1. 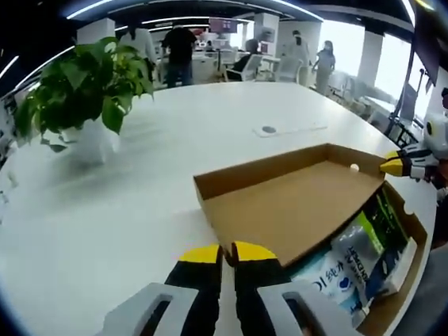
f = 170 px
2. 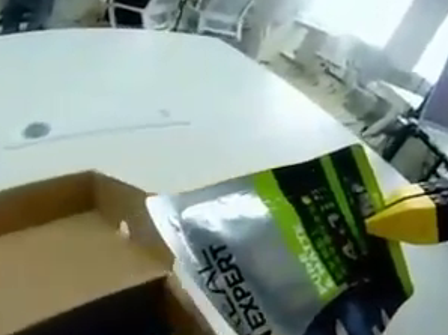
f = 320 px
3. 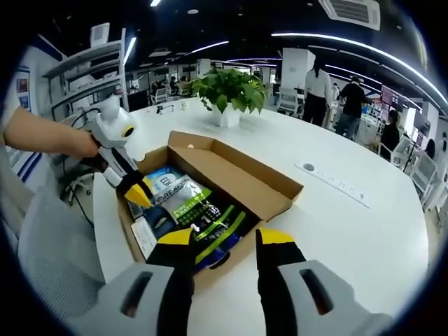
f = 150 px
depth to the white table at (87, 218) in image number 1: 9.0 in
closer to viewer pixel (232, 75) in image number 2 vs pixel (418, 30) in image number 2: Pixel (232, 75) in image number 2
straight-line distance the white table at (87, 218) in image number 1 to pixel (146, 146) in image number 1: 9.1 in
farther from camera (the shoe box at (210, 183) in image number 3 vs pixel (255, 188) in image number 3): Pixel (255, 188) in image number 3
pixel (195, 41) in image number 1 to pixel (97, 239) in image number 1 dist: 110.8 in
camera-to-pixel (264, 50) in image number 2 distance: 143.5 in
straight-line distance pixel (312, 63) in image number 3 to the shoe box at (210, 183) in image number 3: 241.8 in
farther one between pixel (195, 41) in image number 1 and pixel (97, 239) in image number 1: Pixel (195, 41) in image number 1
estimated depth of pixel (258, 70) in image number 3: 204.3 in
